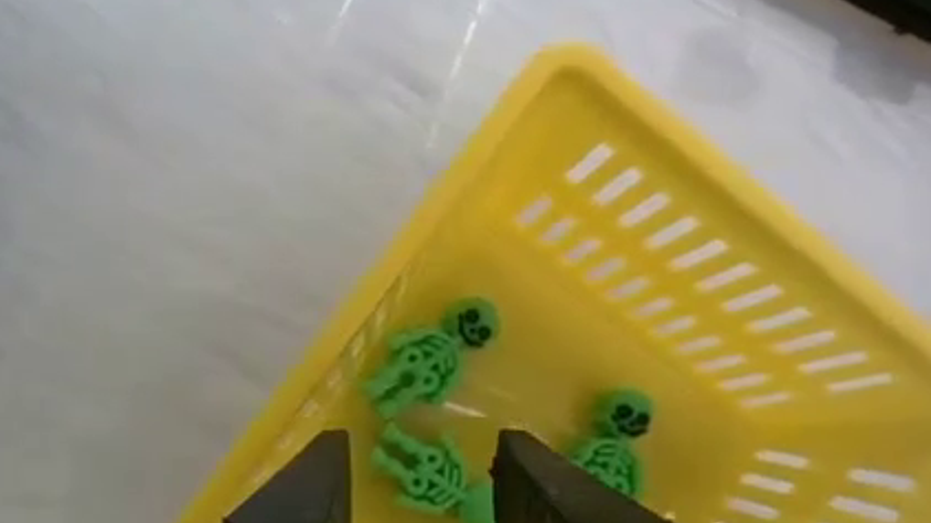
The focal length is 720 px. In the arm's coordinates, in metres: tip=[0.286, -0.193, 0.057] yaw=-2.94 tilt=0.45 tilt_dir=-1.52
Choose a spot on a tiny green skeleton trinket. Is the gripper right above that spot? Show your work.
Tiny green skeleton trinket: at (415, 378)
Going straight down, the gripper lands at: (405, 451)
Gap right in the picture ≈ 0.002 m
Gap up in the picture ≈ 0.016 m
Picture right, in the arm's axes = (cos(yaw), sin(yaw)) = (cos(-2.94), sin(-2.94)) = (-0.980, -0.200)
Picture up, in the arm's axes = (-sin(yaw), cos(yaw)) = (0.200, -0.980)
Move = gap right × picture right + gap up × picture up = 0.002 × (-0.980, -0.200) + 0.016 × (0.200, -0.980) = (0.001, -0.016) m
Goal = tip + move = (0.286, -0.193) + (0.001, -0.016) = (0.287, -0.209) m
Length of the move = √(0.001² + (-0.016)²) = 0.016 m
Lined up (within 0.02 m)? 0.016 < 0.02, so yes
